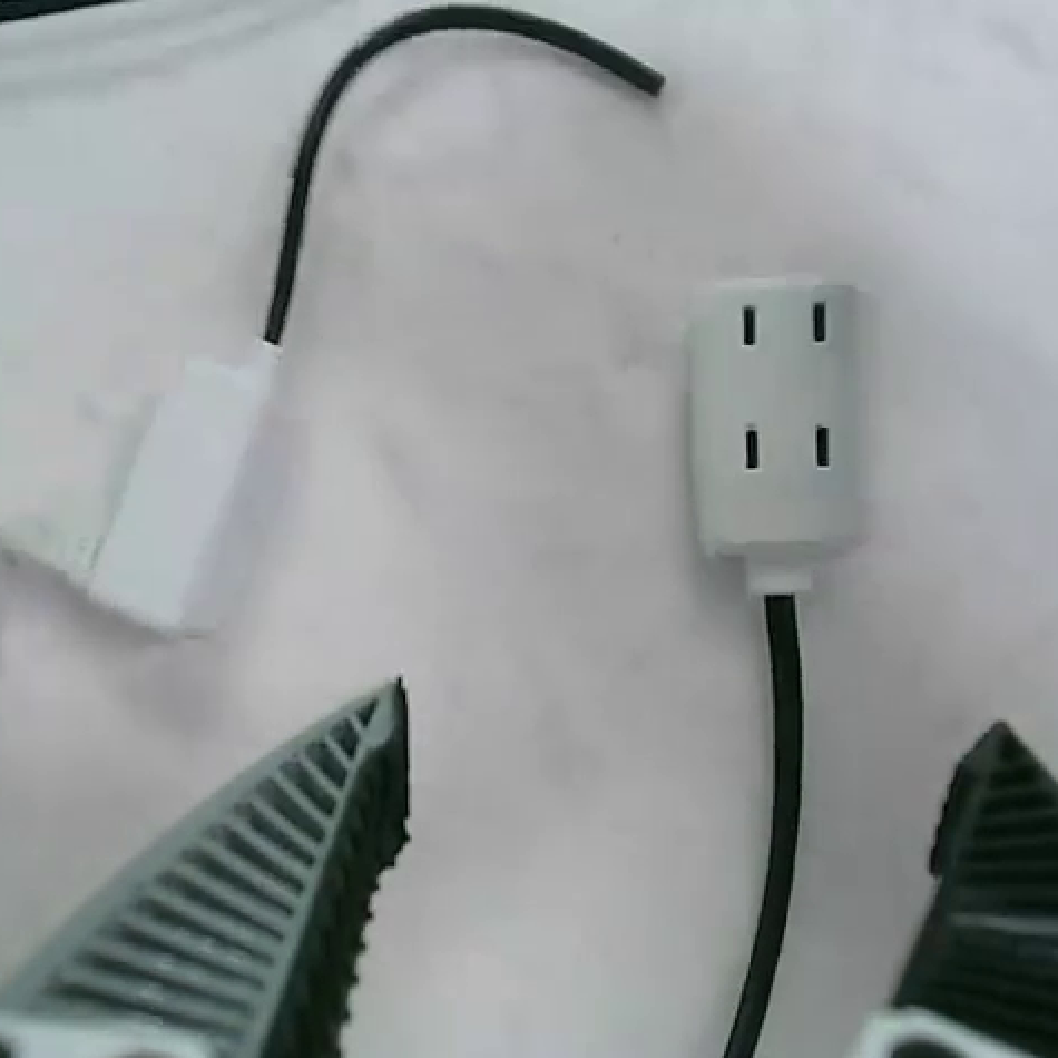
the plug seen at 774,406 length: 5.9 centimetres
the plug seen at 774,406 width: 3.0 centimetres
